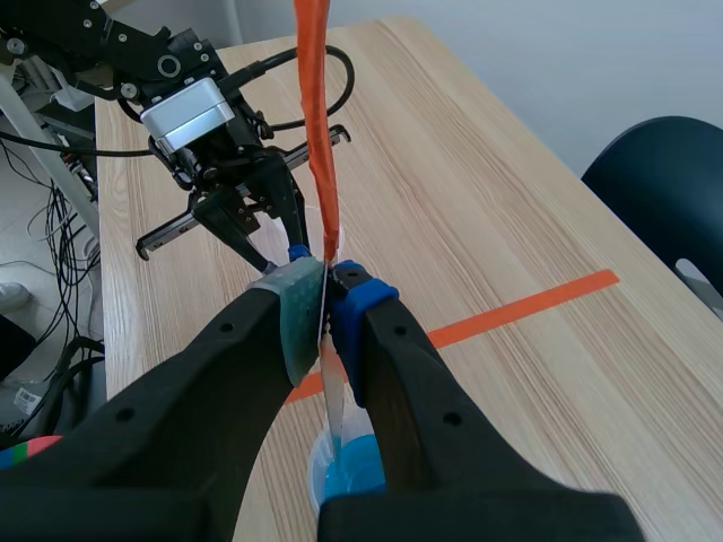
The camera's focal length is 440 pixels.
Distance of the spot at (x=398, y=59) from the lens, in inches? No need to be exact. Around 30 in.
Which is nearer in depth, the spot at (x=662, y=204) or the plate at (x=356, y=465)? The plate at (x=356, y=465).
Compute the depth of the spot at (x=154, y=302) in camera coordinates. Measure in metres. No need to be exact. Around 0.48 m.
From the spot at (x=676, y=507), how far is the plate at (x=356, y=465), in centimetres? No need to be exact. Around 26 cm.
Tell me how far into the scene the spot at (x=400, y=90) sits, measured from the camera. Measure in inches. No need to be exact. Around 28 in.
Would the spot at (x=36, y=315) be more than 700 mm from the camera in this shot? Yes.
